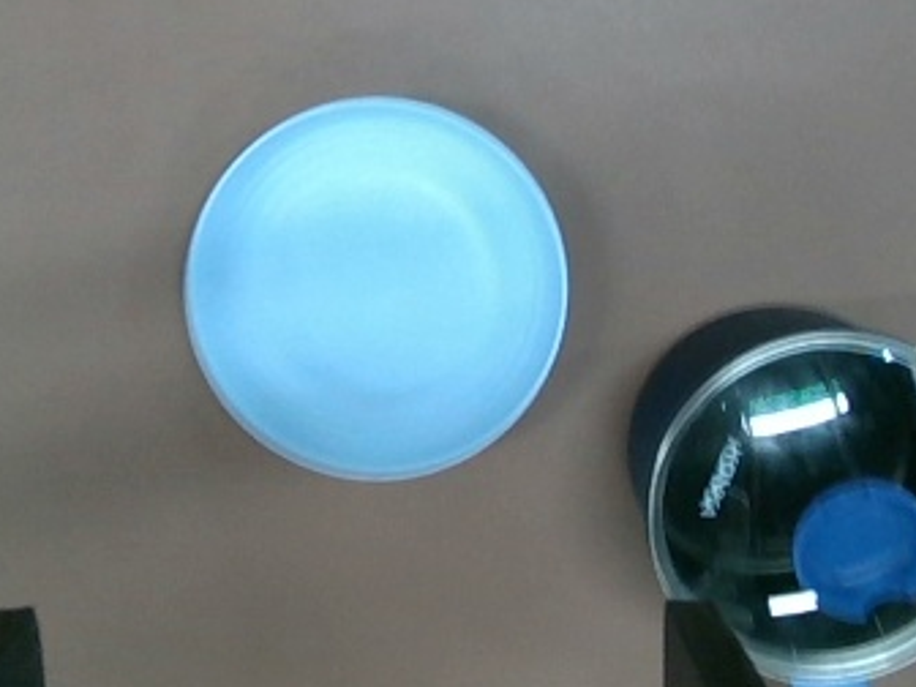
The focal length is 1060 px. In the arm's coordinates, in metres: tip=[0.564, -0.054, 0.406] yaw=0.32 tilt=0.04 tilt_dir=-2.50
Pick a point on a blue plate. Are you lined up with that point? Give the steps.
Blue plate: at (377, 268)
Spot straight below the gripper: (427, 251)
Gap right in the image ≈ -0.027 m
Gap up in the image ≈ -0.009 m
Image right, in the arm's axes = (cos(yaw), sin(yaw)) = (cos(0.32), sin(0.32)) = (0.949, 0.315)
Image up, in the arm's axes = (-sin(yaw), cos(yaw)) = (-0.315, 0.949)
Move = gap right × image right + gap up × image up = -0.027 × (0.949, 0.315) + (-0.009) × (-0.315, 0.949) = (-0.023, -0.017) m
Target = tip + move = (0.564, -0.054) + (-0.023, -0.017) = (0.541, -0.071) m
Distance to move = √((-0.023)² + (-0.017)²) = 0.029 m
Lined up (within 0.02 m)? 0.029 ≥ 0.02, so no
